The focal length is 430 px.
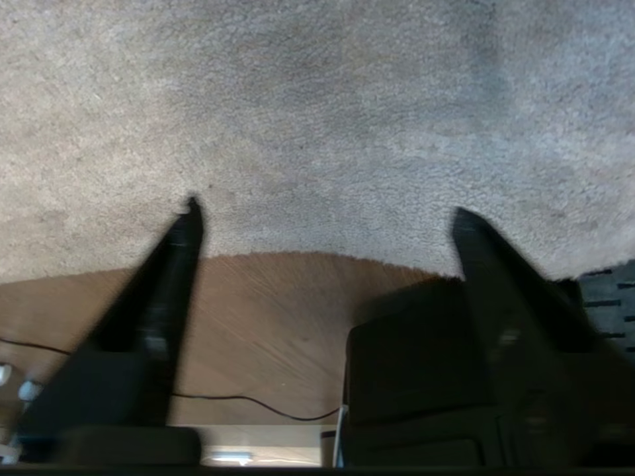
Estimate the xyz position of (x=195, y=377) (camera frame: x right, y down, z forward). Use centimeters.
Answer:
(-26.7, 30.6, 91.9)

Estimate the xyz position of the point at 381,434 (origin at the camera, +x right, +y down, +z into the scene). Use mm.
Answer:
(69, 212, 465)

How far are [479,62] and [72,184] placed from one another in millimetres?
336

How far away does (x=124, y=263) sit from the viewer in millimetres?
488

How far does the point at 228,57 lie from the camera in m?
0.265

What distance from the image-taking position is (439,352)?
0.500 m

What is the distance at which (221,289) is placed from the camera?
0.553 metres

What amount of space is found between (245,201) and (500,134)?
0.691 ft

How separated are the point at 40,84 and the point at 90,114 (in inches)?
1.38

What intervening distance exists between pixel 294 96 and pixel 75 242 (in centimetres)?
31.3

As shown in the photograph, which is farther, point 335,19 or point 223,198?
point 223,198

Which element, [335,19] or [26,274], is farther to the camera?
[26,274]

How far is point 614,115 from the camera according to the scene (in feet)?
0.907

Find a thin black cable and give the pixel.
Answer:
(253, 400)

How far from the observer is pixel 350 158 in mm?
337

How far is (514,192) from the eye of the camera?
1.089 ft

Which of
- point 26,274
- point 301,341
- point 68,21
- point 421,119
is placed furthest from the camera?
point 301,341

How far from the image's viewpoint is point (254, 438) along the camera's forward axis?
56.31 inches
